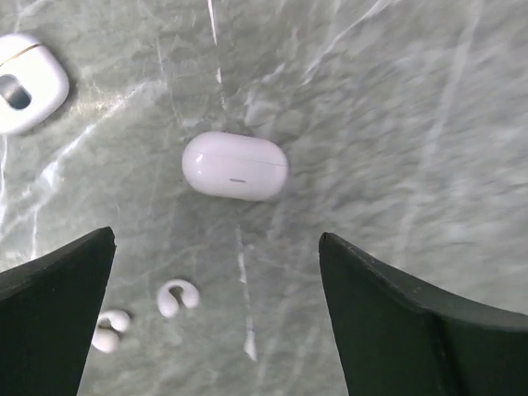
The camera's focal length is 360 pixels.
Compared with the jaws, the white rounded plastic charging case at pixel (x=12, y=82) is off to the left.
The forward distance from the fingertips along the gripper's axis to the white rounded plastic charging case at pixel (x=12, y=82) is 8.3 centimetres.
